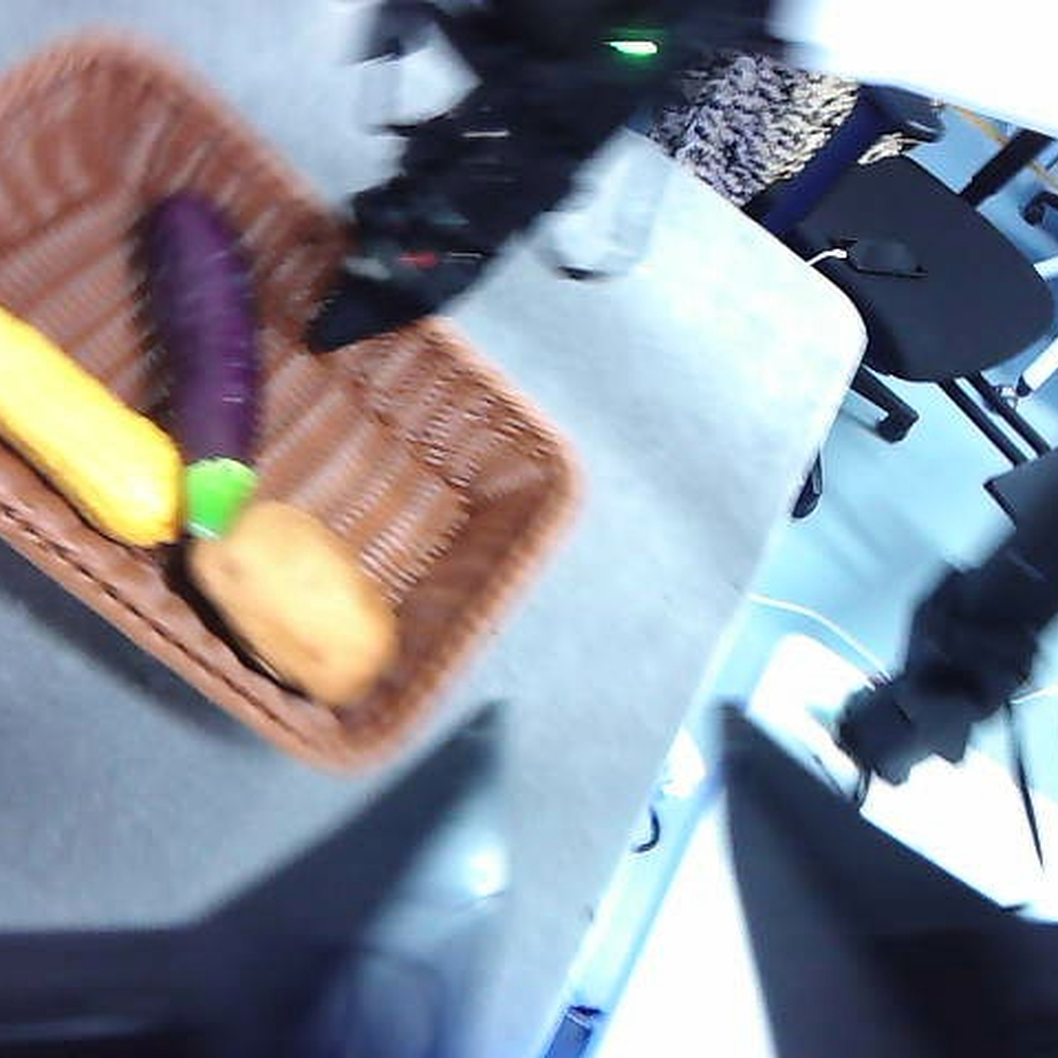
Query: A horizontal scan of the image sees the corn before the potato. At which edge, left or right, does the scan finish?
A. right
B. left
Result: A
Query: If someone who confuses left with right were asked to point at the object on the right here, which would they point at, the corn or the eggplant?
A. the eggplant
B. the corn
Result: B
